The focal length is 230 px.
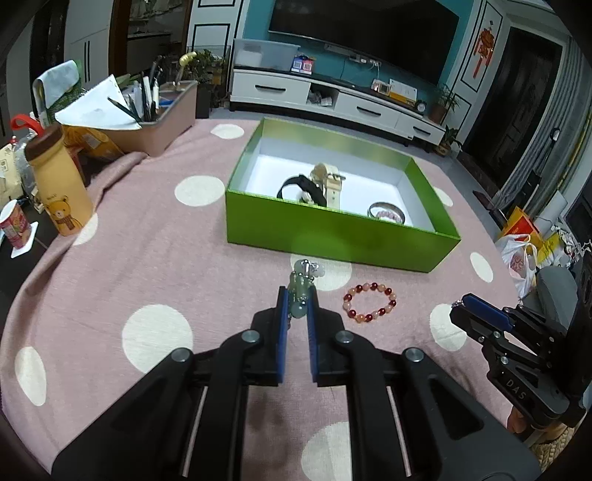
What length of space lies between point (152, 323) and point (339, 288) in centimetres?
19.4

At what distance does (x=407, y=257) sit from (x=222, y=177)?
0.925 ft

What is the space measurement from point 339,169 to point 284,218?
225 mm

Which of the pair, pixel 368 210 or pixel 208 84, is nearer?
pixel 368 210

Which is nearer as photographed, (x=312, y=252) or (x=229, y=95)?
(x=312, y=252)

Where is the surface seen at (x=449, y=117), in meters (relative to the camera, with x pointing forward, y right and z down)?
(1.899, 1.754, -1.330)

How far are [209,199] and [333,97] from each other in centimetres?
177.4

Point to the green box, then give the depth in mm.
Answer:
[333,229], 225 mm

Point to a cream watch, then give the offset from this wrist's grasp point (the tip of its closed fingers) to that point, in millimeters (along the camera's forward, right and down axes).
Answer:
[329,181], offset (136, 41, -98)

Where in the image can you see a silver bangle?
(387, 214)

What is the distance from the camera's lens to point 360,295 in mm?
239

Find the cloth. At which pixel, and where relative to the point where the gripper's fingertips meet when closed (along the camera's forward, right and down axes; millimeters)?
[370,302], offset (104, 83, 41)

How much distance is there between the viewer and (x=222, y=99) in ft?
5.233

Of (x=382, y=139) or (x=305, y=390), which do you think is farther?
(x=382, y=139)

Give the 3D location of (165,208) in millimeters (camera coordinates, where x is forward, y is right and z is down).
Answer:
(260, -170, -34)

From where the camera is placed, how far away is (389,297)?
0.794 feet

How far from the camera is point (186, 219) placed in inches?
10.11

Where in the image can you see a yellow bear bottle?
[59,185]

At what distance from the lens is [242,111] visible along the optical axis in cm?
163.7

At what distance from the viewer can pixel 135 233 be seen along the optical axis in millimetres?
224

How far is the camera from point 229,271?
0.226 m

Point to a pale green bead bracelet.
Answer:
[300, 292]

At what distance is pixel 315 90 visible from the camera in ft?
5.262
